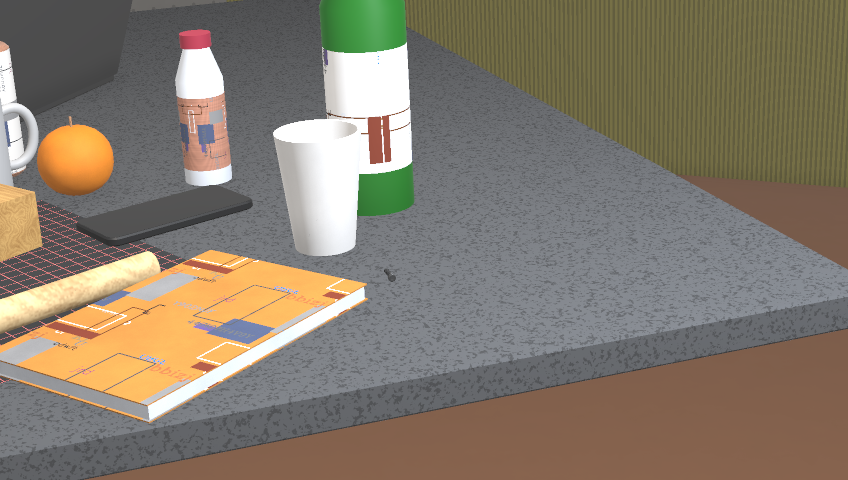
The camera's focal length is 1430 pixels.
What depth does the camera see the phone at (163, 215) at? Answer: 1.30 metres.
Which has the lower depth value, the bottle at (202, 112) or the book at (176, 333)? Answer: The book.
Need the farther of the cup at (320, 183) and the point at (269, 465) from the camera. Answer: The point at (269, 465).
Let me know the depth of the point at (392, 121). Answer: 1.27 metres.
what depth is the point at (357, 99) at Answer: 1.26 metres.
